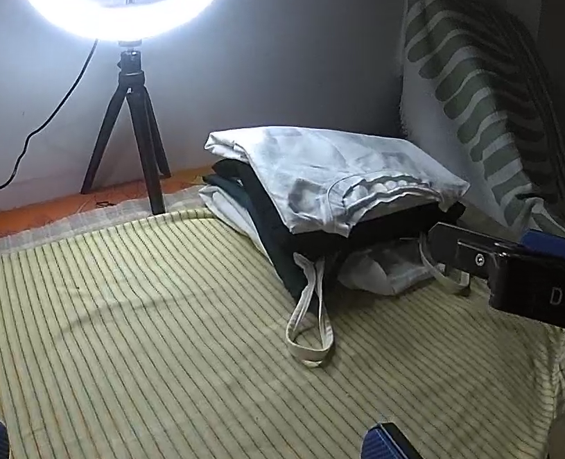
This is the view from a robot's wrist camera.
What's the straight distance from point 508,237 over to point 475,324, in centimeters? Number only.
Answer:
27.7
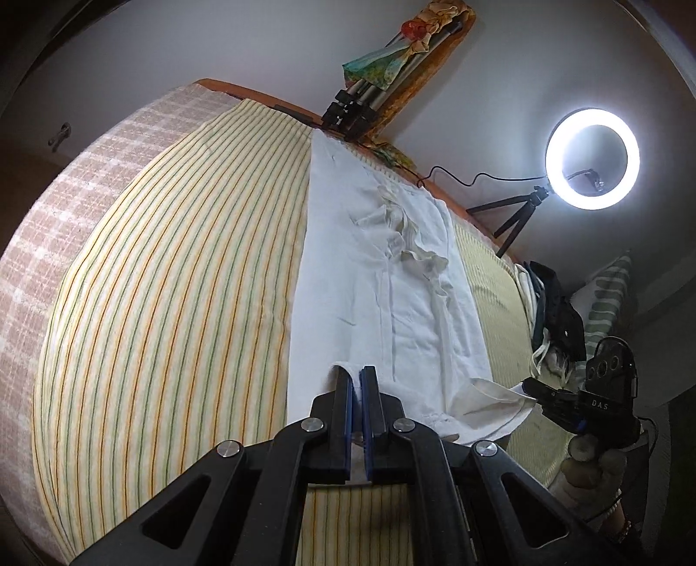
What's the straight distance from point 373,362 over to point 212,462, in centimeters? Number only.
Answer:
16.3
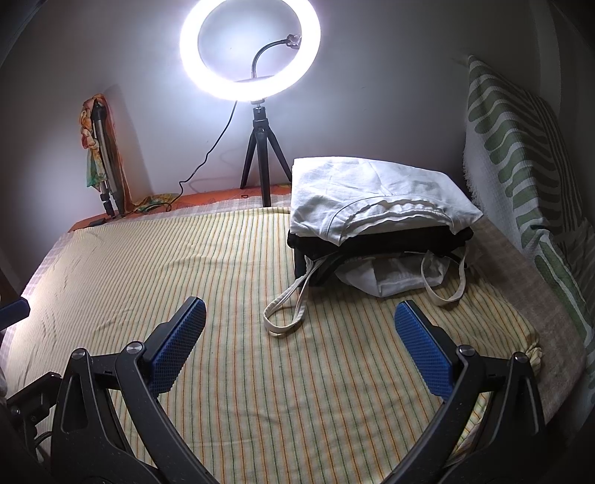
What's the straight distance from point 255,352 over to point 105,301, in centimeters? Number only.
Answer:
27.3
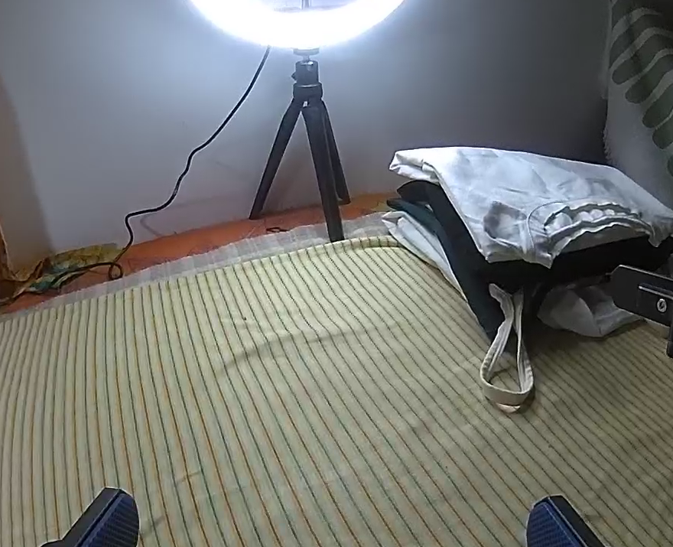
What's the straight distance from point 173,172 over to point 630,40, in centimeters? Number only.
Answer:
75.3
